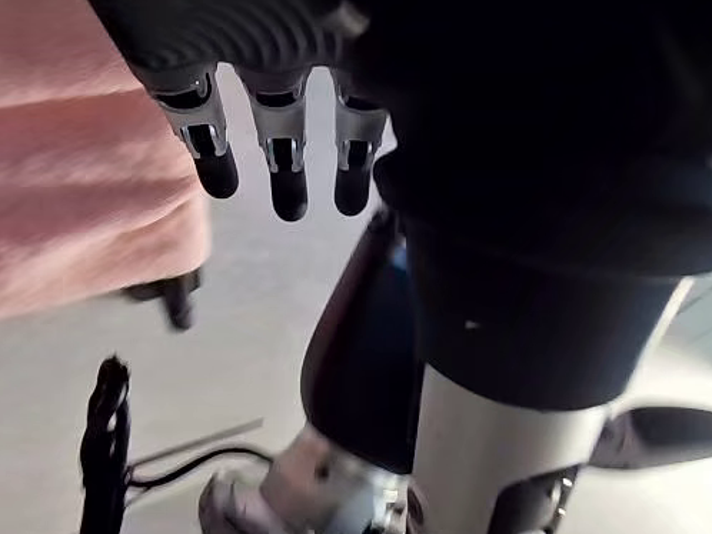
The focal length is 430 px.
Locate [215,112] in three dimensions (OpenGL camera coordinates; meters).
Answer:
(-0.043, 0.047, -0.134)

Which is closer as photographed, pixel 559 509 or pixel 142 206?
pixel 559 509

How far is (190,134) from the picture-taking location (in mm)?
141

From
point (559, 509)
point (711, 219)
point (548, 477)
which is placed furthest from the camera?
point (559, 509)

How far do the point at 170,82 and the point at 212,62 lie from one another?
2.7 cm

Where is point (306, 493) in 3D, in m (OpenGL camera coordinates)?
(-0.025, -0.117, -0.224)

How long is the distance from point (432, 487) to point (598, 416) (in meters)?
0.051

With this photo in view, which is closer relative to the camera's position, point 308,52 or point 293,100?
point 308,52

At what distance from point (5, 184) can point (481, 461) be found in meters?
0.167

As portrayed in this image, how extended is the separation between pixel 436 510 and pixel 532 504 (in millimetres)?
25

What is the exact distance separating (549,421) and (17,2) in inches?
6.01

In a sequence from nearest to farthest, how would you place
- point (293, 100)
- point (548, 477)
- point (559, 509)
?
1. point (548, 477)
2. point (559, 509)
3. point (293, 100)

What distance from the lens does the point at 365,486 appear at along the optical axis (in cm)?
21.7

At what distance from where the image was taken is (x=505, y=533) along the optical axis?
9.3 cm

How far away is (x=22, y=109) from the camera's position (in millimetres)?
139

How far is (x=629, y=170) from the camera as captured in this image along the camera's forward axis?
4.4cm

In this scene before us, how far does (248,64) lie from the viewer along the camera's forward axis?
0.231 feet

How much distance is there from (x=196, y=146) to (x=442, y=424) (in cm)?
12.5

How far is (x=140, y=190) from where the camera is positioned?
0.170 meters

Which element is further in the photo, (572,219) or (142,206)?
(142,206)

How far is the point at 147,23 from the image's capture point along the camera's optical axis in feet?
0.207

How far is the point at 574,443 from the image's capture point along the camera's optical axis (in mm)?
60

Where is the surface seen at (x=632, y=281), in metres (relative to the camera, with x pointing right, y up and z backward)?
(0.032, -0.002, -0.049)
